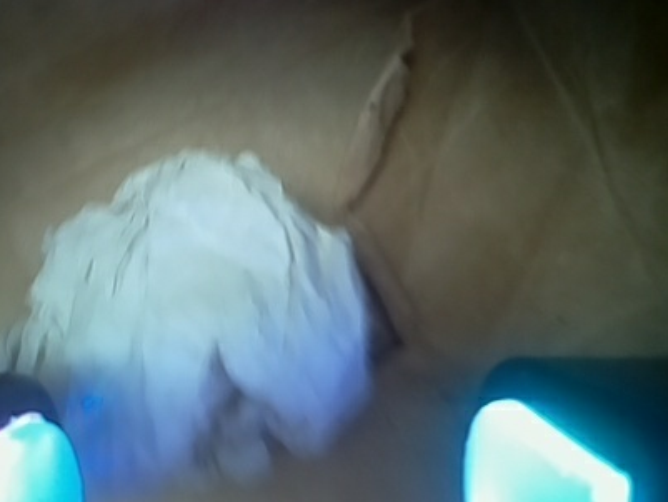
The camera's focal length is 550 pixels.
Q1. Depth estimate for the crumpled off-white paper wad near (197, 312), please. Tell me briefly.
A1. 6.9 cm.

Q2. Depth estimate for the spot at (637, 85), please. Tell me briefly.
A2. 10.5 cm.

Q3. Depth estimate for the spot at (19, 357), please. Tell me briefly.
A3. 7.7 cm.

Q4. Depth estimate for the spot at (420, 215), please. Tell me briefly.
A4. 11.0 cm.

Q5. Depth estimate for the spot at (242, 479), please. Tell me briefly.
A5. 11.4 cm.

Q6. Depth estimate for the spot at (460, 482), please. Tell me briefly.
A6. 11.7 cm.

